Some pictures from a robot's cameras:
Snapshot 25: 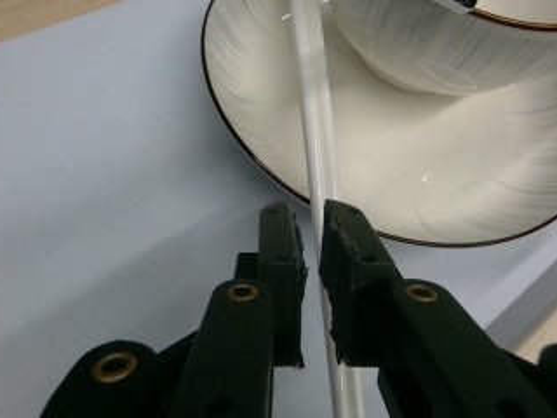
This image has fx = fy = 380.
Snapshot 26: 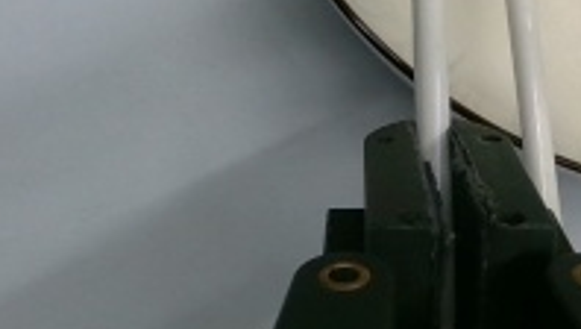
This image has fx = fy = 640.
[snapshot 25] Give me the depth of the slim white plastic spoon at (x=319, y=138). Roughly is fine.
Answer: 143 millimeters
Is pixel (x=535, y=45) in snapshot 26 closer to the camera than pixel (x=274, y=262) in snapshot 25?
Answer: No
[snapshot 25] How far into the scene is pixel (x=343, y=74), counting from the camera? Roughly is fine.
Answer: 189 millimeters
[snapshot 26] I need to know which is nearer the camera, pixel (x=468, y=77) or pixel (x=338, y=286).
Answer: Pixel (x=338, y=286)
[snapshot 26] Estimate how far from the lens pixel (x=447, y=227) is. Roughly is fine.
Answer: 90 millimeters
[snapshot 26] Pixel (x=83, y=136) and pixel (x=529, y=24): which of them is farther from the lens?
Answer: Pixel (x=83, y=136)
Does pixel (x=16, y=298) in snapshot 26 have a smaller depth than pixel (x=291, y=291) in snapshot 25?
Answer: No
